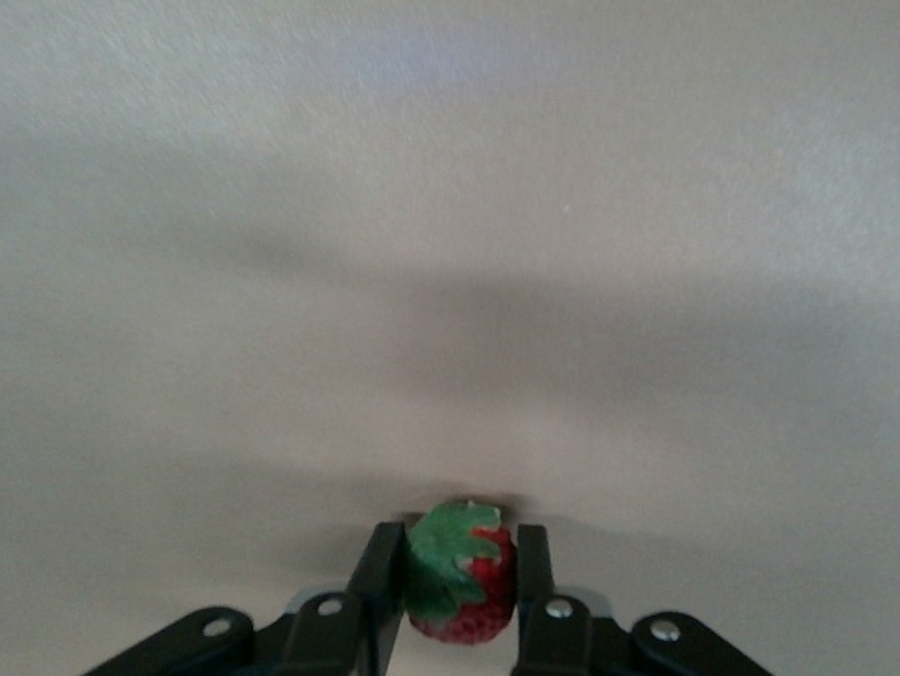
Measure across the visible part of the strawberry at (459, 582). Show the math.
Actual span: about 3.3 cm
Edges: (459, 499), (459, 643)
Apparent span = 643 - 499 = 144 px
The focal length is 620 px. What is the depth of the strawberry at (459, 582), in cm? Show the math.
Distance = focal length * actual span / apparent span = 620 * 3.3 / 144 = 14.2 cm
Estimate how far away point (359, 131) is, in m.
0.138
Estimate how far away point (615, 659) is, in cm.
10.9
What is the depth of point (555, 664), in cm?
9.8
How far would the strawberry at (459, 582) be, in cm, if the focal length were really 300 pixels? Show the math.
Distance = focal length * actual span / apparent span = 300 * 3.3 / 144 = 6.9 cm
